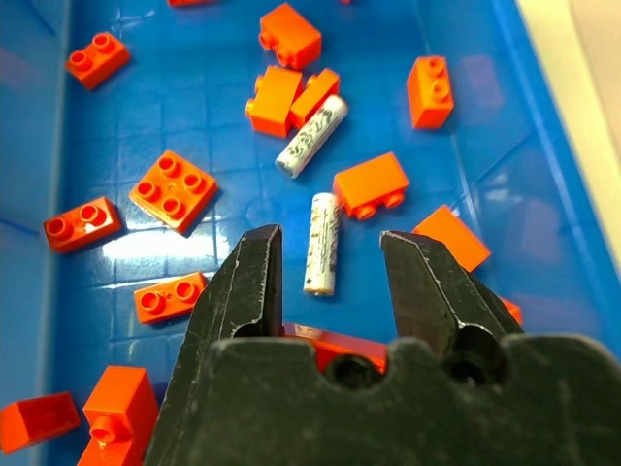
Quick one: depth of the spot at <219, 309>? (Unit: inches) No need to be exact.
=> 3 in
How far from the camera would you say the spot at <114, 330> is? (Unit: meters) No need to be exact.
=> 0.17 m
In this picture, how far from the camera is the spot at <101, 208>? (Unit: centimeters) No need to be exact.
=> 18 cm
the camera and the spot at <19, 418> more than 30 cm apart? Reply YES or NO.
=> NO
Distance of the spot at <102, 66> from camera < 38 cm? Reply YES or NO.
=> YES
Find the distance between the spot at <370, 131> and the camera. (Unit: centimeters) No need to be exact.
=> 20 cm
